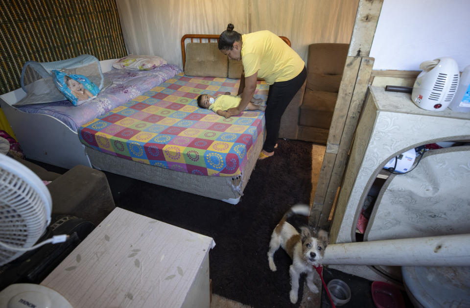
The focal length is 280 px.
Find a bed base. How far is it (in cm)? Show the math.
Location: (181, 179)
Edges: (93, 166), (247, 182)
Size in pixels = √((247 - 93)² + (182 - 166)²) = 155 px
Actual size ≈ 115.1 cm
Depth = focal length · actual size / size in pixels = 280 · 115.1 / 155 = 207.9 cm
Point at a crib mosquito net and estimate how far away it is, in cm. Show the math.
Location: (45, 81)
Edges: (21, 86), (100, 66)
Size in pixels = √((100 - 21)² + (86 - 66)²) = 81 px
Actual size ≈ 70.3 cm
Depth = focal length · actual size / size in pixels = 280 · 70.3 / 81 = 243.0 cm
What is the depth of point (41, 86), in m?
2.409
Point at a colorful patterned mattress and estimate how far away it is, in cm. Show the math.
Location: (179, 129)
Edges: (80, 130), (263, 127)
Size in pixels = √((263 - 80)² + (130 - 127)²) = 183 px
Actual size ≈ 139.9 cm
Depth = focal length · actual size / size in pixels = 280 · 139.9 / 183 = 214.1 cm
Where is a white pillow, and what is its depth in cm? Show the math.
Location: (139, 62)
Edges: (112, 63), (166, 61)
Size in pixels = √((166 - 112)² + (63 - 61)²) = 54 px
Actual size ≈ 63.5 cm
Depth = focal length · actual size / size in pixels = 280 · 63.5 / 54 = 329.3 cm
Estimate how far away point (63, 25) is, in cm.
287.4
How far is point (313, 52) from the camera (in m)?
2.969
